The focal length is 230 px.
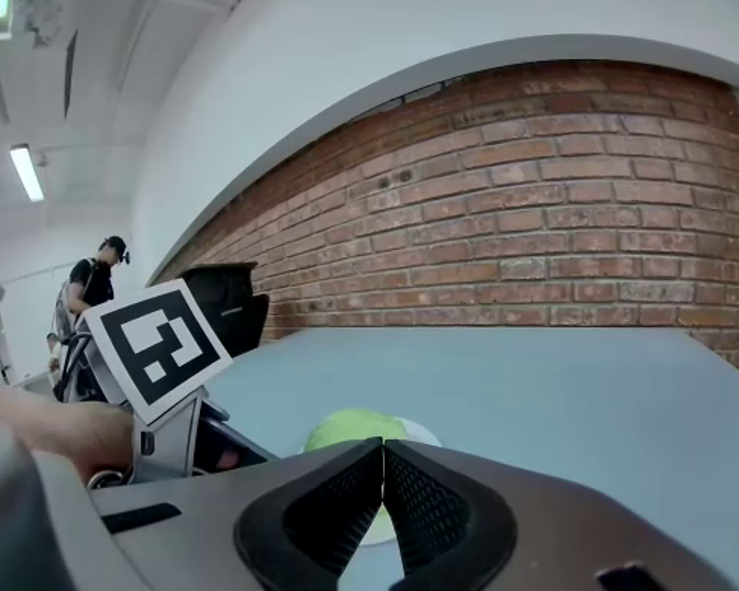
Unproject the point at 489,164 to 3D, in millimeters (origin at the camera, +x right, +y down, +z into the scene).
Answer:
(285, -326, 484)

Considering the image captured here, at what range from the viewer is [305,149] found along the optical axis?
77.4 cm

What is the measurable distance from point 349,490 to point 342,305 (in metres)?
0.731

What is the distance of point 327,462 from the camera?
0.241 ft

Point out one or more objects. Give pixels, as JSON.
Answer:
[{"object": "person", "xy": [96, 281]}, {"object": "cabbage", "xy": [347, 428]}]

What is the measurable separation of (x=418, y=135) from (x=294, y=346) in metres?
0.696

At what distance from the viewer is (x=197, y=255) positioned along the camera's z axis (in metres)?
1.458

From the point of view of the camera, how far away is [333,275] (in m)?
0.798

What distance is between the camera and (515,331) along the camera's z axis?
1.562 feet

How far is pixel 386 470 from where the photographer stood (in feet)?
0.288

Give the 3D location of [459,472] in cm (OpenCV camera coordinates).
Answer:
(3.2, 6.3, 6.4)

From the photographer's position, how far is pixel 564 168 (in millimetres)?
393

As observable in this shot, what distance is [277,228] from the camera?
92.1cm

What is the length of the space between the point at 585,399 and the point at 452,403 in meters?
0.178

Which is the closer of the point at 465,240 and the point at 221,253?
the point at 465,240

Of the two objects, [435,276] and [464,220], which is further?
[435,276]

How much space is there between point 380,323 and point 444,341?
0.261m

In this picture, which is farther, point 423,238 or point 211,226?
point 211,226
